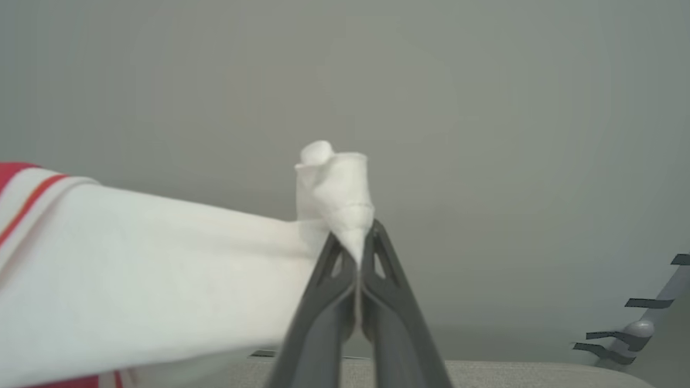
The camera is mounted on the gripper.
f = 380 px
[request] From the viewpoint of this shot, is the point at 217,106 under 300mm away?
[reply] No
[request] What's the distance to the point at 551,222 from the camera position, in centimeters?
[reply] In this image, the depth of the point at 551,222 is roughly 47.7cm.
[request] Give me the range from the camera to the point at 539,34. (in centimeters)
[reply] The estimated depth of the point at 539,34 from the camera is 34.5cm.
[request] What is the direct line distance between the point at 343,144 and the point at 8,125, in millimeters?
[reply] Between the point at 343,144 and the point at 8,125, the distance is 395mm.
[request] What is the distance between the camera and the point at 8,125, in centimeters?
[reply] The distance from the camera to the point at 8,125 is 43.3cm.
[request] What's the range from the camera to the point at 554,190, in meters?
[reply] The camera sees the point at 554,190 at a depth of 0.447m.
